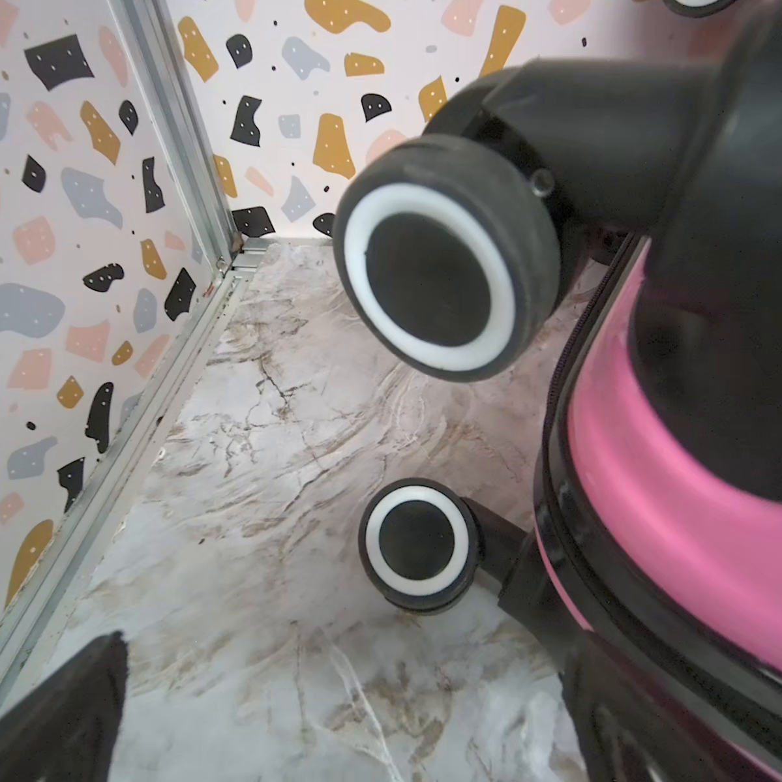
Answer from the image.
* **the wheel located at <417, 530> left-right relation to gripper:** Right
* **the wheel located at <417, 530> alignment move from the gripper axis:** Right: 0.032 m / down: 0.055 m
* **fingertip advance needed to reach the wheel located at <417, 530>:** 0.095 m
